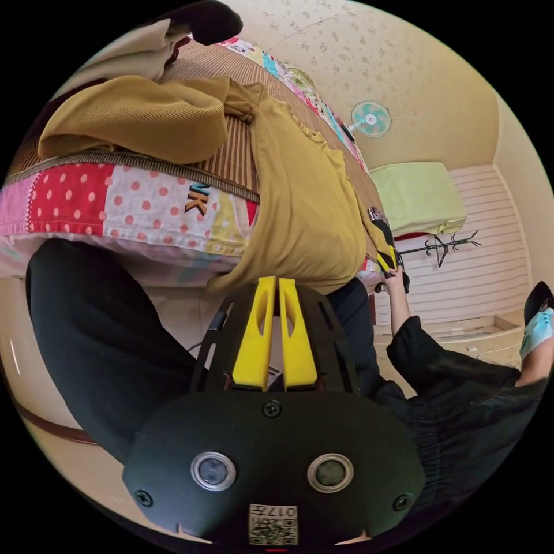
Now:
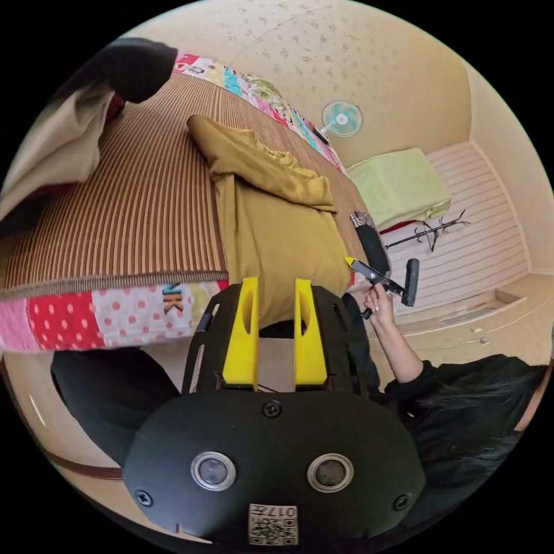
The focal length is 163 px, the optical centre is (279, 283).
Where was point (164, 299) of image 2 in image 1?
[189, 196]
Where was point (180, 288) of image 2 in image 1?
[209, 190]
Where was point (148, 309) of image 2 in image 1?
[168, 200]
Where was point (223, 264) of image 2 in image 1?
[254, 187]
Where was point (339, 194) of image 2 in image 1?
[361, 187]
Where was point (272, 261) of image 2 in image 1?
[300, 204]
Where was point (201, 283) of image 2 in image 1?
[230, 195]
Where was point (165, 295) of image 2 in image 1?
[192, 191]
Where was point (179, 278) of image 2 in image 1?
[211, 181]
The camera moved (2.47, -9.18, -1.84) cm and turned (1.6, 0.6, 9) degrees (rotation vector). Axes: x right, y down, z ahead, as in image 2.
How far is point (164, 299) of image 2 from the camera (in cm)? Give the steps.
Same point in image 1: (189, 196)
Lens distortion: too large to triangulate
Estimated depth ~ 16.5 cm
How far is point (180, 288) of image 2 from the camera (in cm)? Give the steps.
Same point in image 1: (209, 190)
Lens distortion: too large to triangulate
Estimated depth ~ 17.9 cm
